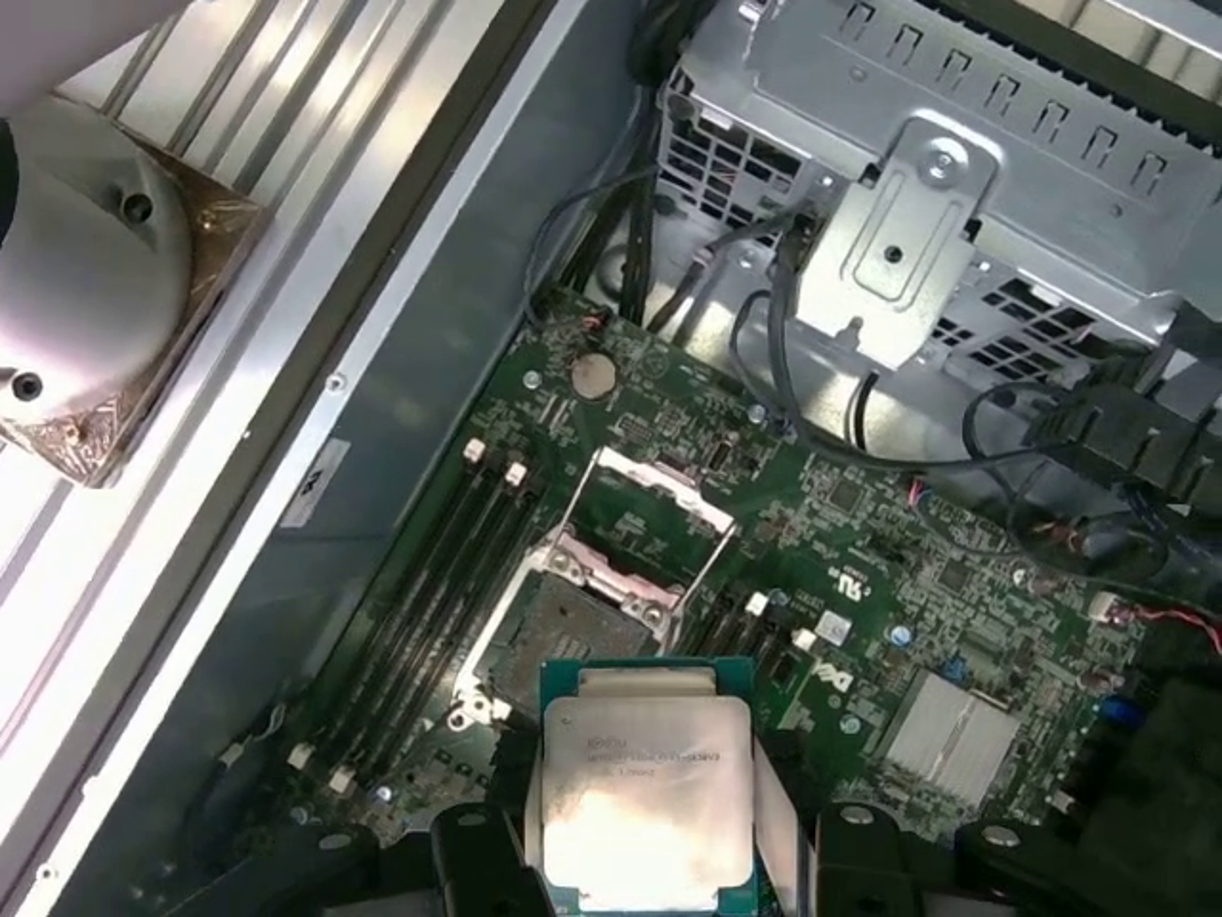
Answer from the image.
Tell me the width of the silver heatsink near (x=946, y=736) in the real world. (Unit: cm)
~4.8 cm
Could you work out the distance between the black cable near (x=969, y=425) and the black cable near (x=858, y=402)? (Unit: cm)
~4.7 cm
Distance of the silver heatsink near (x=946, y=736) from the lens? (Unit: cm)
~31.5 cm
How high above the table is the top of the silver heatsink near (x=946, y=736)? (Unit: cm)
~2.5 cm
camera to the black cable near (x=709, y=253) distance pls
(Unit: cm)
~35.3 cm
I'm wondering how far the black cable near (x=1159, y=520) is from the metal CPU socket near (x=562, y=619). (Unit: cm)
~22.6 cm
